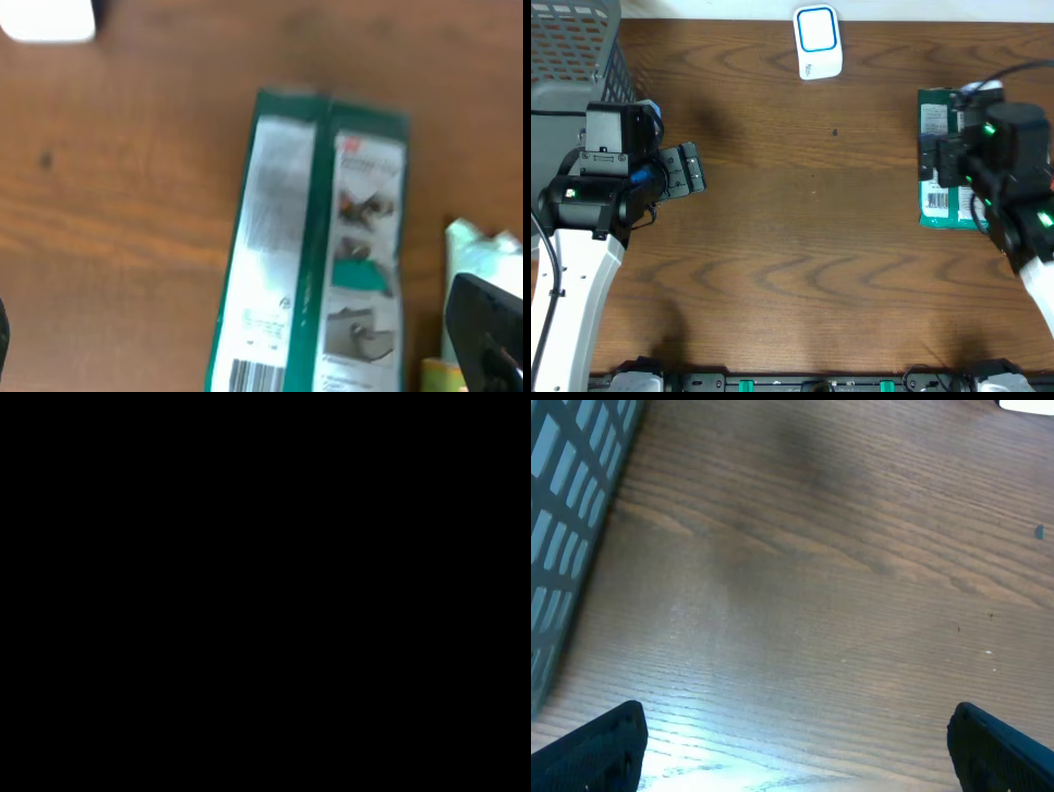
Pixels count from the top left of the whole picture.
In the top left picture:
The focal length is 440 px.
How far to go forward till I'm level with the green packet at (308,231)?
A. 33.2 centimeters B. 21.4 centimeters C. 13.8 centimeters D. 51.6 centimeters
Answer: B.
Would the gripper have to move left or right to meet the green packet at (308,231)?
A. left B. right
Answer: B.
